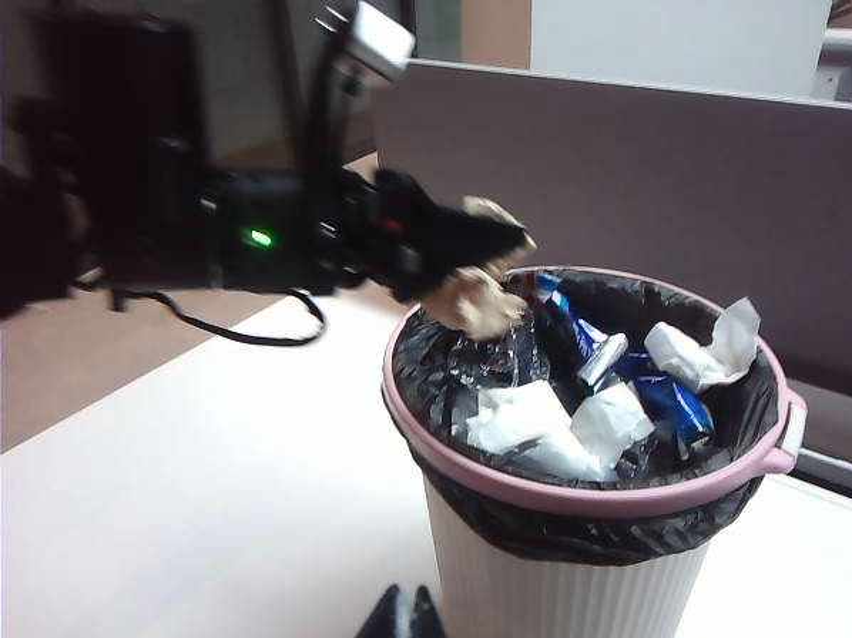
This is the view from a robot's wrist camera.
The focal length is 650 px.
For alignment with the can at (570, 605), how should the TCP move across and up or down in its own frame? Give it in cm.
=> right by 6.9 cm; down by 25.8 cm
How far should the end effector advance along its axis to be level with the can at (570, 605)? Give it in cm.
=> 18.8 cm
